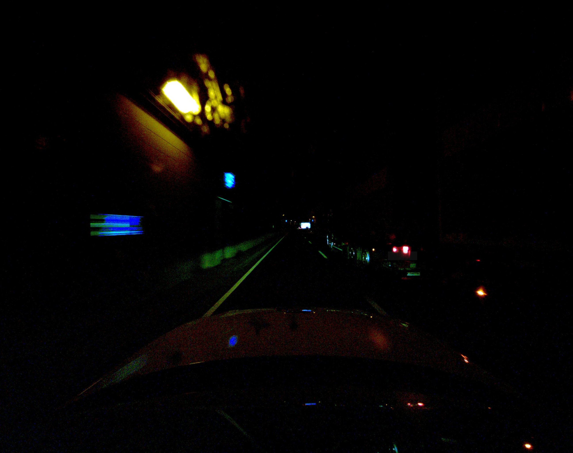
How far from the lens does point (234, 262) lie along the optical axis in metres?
8.25

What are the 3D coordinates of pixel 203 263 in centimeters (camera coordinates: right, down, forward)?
(-262, 114, 641)

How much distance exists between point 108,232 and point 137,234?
1.98 feet

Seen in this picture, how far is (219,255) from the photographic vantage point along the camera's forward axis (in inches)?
309

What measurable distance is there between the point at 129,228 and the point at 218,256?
433 centimetres

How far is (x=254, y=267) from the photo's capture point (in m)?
8.07

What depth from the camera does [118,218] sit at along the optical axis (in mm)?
3349

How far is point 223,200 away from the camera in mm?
8503

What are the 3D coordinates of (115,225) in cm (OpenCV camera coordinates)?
(-269, 1, 330)

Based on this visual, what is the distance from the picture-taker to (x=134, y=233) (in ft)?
12.2

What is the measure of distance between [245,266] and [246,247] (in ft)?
13.2

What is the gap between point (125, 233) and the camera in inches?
138

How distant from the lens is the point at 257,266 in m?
8.22

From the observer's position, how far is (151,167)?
13.6 ft

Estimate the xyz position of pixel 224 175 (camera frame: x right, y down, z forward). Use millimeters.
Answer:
(-2646, -1939, 8527)
